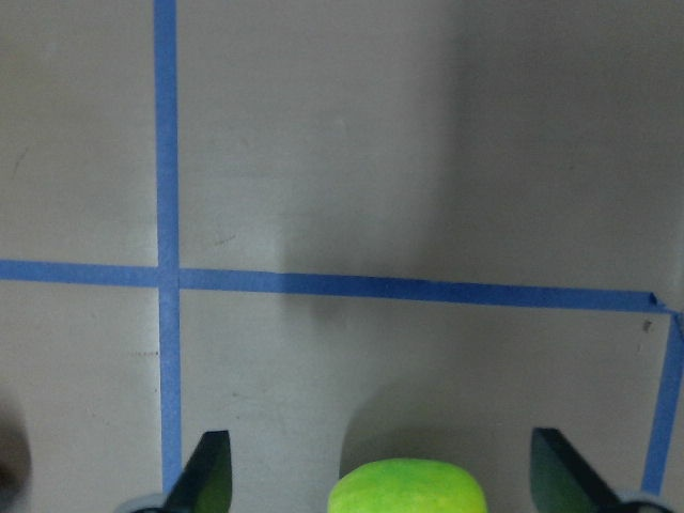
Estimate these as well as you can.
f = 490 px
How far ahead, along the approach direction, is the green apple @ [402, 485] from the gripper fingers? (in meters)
I'd say 0.04 m.
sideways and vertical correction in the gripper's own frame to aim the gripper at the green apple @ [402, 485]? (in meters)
The gripper should go 0.01 m right and 0.04 m down.
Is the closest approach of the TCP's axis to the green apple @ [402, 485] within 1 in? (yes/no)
no
